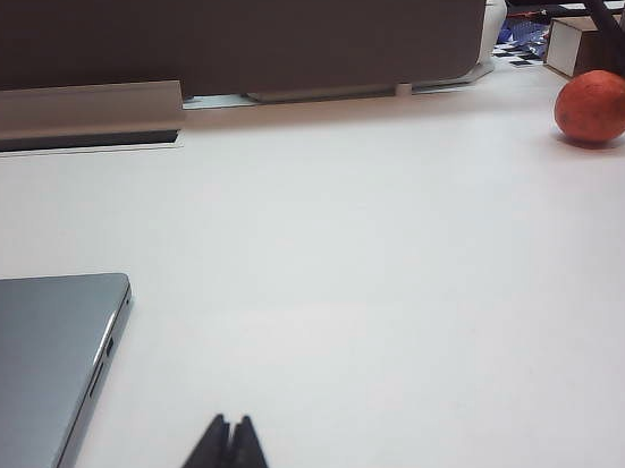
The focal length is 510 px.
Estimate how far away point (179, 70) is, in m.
0.719
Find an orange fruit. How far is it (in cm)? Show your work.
Pixel: (597, 102)
Edge pixels: (584, 140), (607, 72)
Apparent span = √((607 - 584)² + (140 - 72)²) = 72 px
True span ≈ 7.2 cm
Depth = focal length · true span / apparent span = 510 · 7.2 / 72 = 51.0 cm
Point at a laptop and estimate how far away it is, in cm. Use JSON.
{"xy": [15, 354], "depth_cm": 30.4}
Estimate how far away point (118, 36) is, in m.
0.690
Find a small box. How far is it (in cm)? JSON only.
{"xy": [579, 50], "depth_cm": 73.3}
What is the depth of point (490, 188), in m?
0.493
